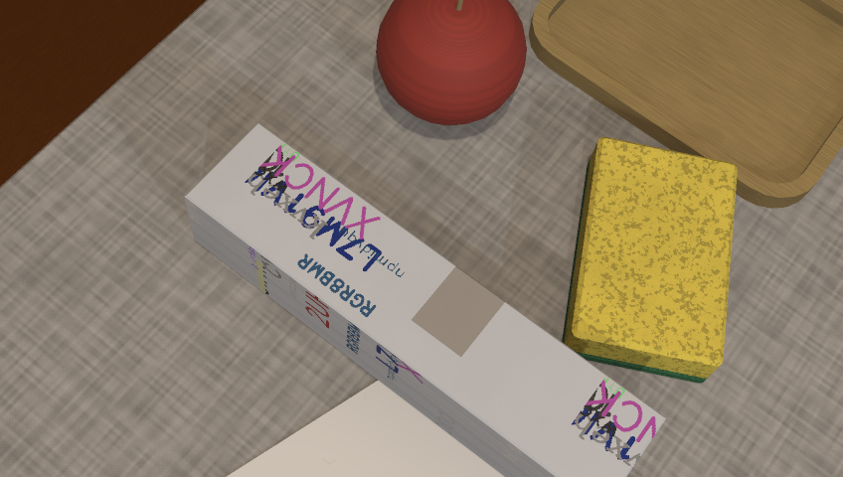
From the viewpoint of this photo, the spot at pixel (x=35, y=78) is 1.27 metres away.
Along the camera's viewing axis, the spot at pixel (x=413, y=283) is 0.44 metres out.
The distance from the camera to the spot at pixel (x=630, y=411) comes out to 0.43 metres.
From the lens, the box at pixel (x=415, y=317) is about 0.44 metres away.
